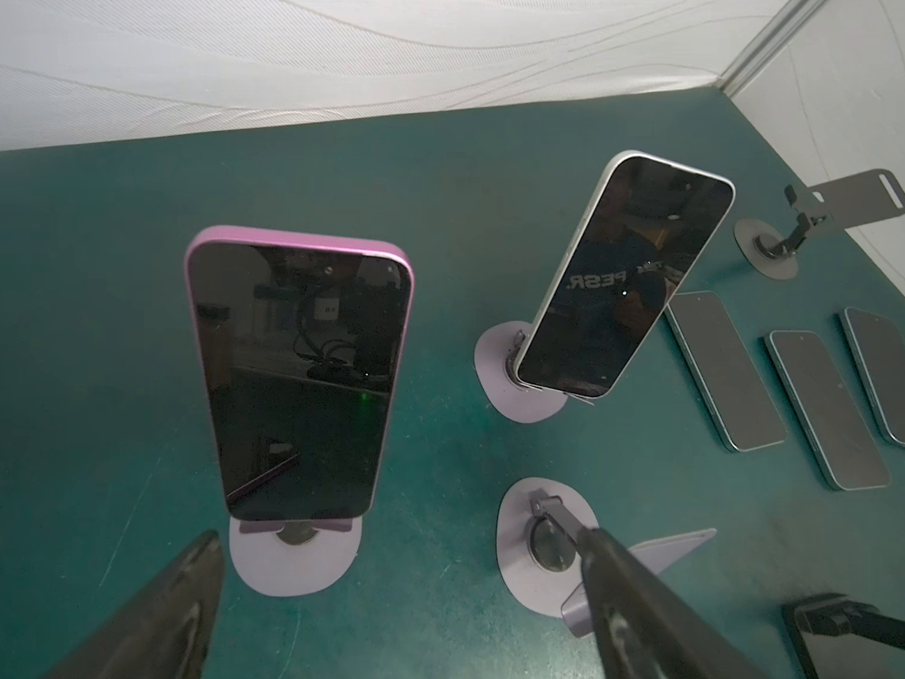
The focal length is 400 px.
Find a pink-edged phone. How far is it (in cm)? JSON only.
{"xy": [297, 375], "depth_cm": 14.5}
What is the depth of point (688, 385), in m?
0.371
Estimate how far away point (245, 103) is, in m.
0.370
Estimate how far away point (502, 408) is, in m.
0.317
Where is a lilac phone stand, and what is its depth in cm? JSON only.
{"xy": [294, 561], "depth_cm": 24.4}
